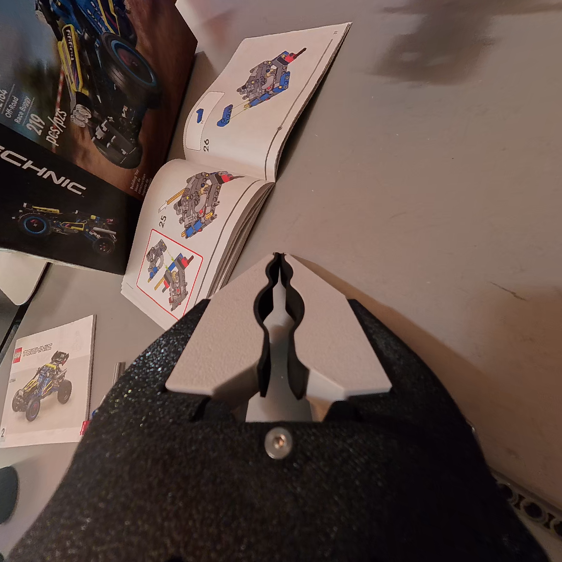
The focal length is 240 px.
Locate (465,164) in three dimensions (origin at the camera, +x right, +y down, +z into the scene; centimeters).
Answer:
(9.7, -6.1, 12.3)

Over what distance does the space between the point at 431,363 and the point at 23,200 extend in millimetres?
252

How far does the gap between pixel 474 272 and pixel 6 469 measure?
405mm

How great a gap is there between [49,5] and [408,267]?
0.269 meters

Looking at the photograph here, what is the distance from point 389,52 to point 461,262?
0.489 ft

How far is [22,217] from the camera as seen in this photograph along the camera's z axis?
0.491 ft

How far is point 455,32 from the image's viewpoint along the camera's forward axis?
141 mm

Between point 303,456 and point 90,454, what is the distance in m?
0.046

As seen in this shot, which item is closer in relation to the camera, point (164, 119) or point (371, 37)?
point (371, 37)

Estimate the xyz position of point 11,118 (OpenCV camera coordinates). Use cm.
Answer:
(-15.8, -9.6, 13.9)

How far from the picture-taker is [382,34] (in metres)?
0.162

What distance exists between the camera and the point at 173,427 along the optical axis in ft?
0.184

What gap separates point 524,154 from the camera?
0.114m

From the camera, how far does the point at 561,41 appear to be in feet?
0.385

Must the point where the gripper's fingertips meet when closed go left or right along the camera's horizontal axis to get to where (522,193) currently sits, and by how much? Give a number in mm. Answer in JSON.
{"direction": "right", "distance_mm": 113}

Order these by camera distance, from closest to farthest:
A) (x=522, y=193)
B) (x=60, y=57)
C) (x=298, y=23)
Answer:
(x=522, y=193) → (x=60, y=57) → (x=298, y=23)

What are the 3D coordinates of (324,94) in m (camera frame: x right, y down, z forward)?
(0.031, -0.136, 0.171)

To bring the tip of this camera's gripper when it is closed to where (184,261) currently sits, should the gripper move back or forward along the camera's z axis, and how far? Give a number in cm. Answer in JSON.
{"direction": "forward", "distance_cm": 2.3}

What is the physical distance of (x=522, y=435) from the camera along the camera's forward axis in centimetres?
9.3

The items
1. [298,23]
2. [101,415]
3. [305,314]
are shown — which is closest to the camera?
[101,415]

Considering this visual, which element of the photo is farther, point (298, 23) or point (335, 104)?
point (298, 23)

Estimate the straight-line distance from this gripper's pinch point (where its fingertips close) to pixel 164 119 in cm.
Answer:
19.1

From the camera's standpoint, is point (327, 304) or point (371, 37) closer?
point (327, 304)

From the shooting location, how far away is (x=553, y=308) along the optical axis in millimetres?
98

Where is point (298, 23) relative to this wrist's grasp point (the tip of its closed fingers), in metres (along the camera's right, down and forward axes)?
(0.015, -0.202, 0.045)

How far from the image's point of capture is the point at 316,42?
183 millimetres

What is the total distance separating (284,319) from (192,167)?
0.480 feet
